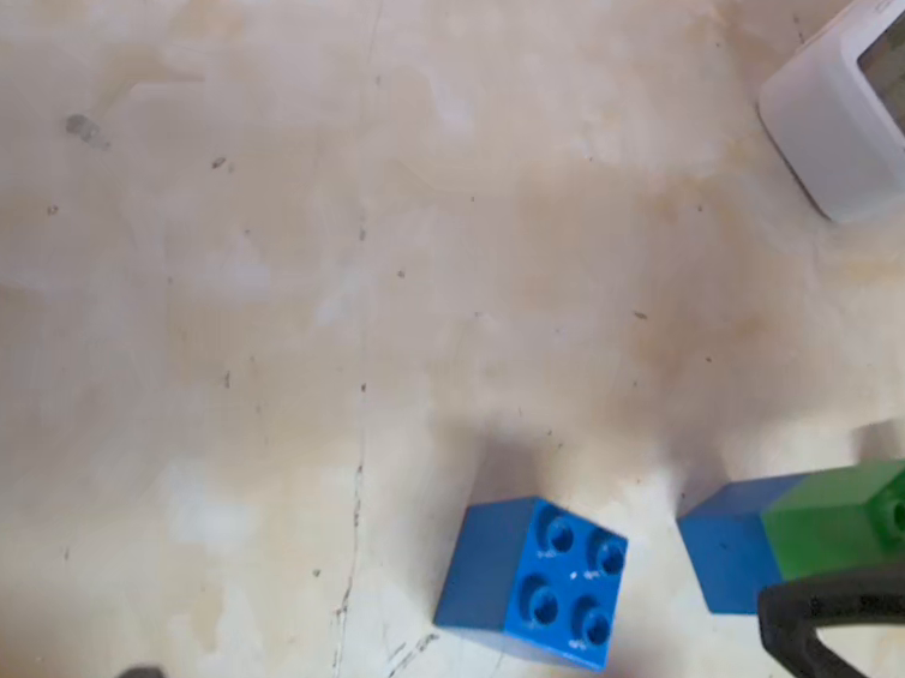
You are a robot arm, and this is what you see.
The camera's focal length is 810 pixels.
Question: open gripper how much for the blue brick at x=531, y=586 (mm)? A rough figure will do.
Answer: 46 millimetres or so.

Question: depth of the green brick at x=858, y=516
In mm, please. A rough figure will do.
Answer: I'd estimate 222 millimetres.

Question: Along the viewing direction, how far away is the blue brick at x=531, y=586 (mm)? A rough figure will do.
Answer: 197 millimetres or so.

